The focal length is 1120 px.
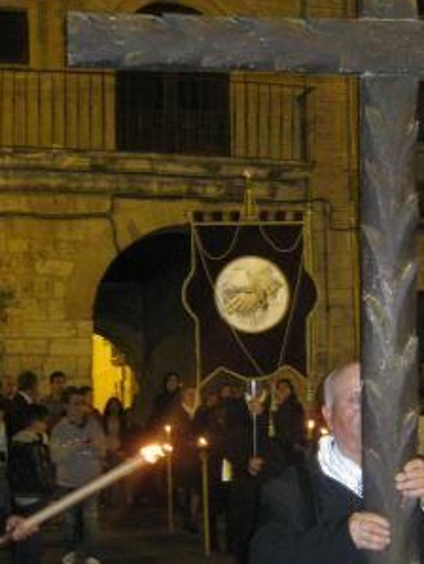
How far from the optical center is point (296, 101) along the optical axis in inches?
745

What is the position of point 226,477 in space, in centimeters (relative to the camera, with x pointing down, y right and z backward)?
(193, 14, -1092)

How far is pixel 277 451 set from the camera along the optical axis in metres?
9.46

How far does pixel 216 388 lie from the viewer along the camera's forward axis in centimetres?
1583

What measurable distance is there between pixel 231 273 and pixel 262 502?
29.6 feet

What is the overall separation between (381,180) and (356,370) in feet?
1.73

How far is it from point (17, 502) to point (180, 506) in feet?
21.1

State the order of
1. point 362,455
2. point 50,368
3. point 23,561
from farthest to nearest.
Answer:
1. point 50,368
2. point 23,561
3. point 362,455

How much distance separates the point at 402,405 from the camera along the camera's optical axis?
8.89ft

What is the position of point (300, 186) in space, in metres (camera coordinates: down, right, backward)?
(-1.59, 1.47, -18.64)

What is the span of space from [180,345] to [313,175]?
4279 millimetres

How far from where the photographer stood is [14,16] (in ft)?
60.8

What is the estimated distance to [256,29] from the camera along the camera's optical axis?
115 inches

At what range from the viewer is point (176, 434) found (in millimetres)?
13615

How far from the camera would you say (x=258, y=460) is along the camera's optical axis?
9404 mm

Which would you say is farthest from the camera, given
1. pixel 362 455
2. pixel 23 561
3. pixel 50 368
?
pixel 50 368

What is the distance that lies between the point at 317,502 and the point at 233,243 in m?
9.42

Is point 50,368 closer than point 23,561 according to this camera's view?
No

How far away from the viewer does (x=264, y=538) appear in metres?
2.95

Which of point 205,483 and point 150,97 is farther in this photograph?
point 150,97

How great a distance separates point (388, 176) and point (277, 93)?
16.5m

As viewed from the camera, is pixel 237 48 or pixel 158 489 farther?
pixel 158 489

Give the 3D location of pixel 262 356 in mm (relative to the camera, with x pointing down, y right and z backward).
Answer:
(801, 537, -11915)
